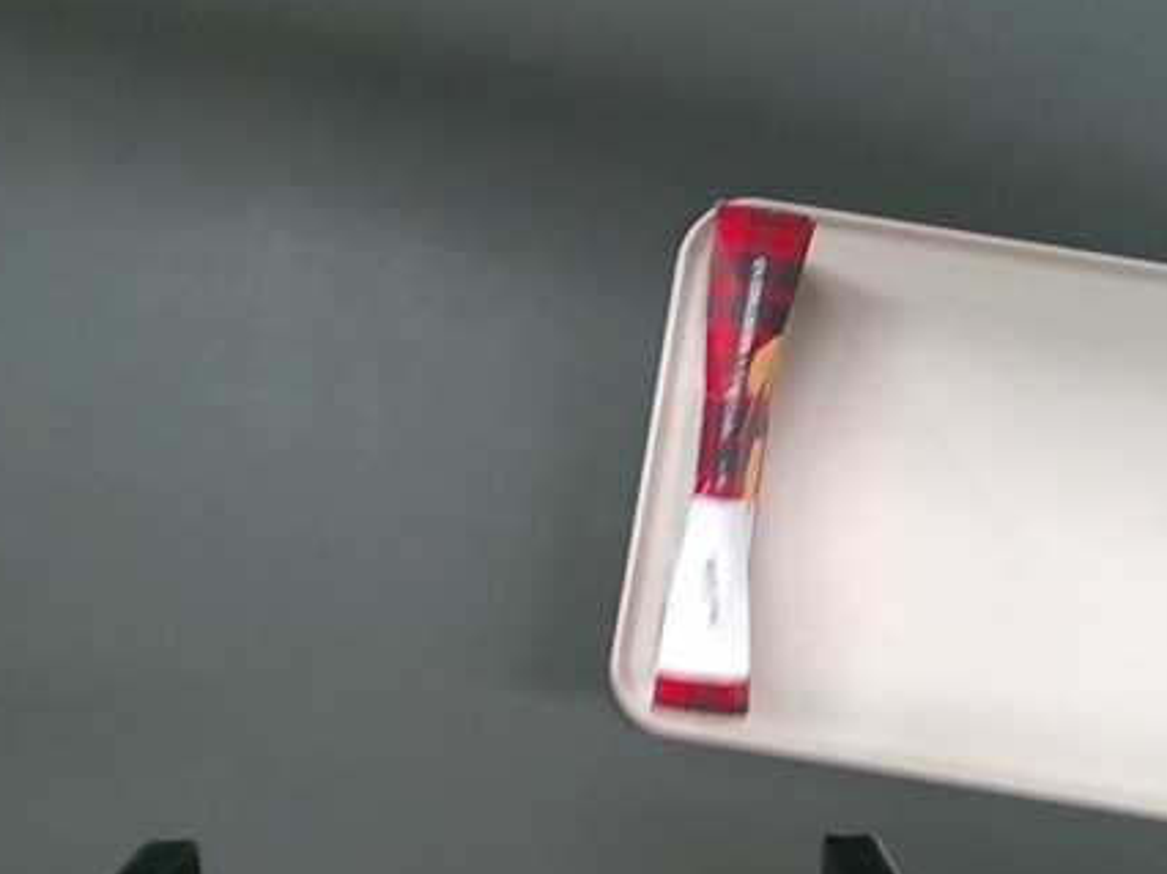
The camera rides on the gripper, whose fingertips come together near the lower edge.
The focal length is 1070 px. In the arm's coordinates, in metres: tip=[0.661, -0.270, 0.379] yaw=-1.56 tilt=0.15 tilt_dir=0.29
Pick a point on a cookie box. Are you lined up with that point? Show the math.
Cookie box: pixel (727, 458)
Where the gripper would land: (587, 594)
Error right in the image ≈ 0.061 m
Error up in the image ≈ 0.065 m
Image right, in the arm's axes = (cos(yaw), sin(yaw)) = (cos(-1.56), sin(-1.56)) = (0.011, -1.000)
Image up, in the arm's axes = (-sin(yaw), cos(yaw)) = (1.000, 0.011)
Move = error right × image right + error up × image up = 0.061 × (0.011, -1.000) + 0.065 × (1.000, 0.011) = (0.066, -0.060) m
New position = tip + move = (0.661, -0.270) + (0.066, -0.060) = (0.727, -0.330) m
Length of the move = √(0.066² + (-0.060)²) = 0.089 m
Lined up (within 0.02 m)? 0.089 ≥ 0.02, so no
